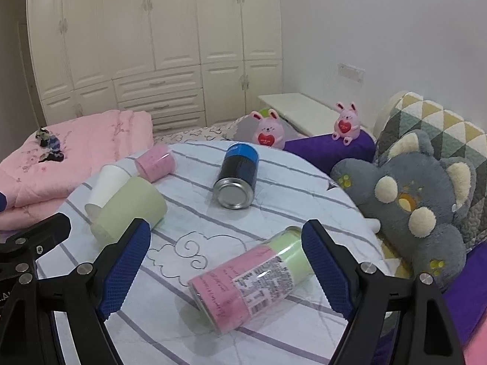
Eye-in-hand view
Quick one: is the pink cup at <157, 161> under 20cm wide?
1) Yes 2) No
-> 1
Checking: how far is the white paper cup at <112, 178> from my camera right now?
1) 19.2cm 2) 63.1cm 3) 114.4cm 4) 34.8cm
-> 4
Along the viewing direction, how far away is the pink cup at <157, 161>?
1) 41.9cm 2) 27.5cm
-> 1
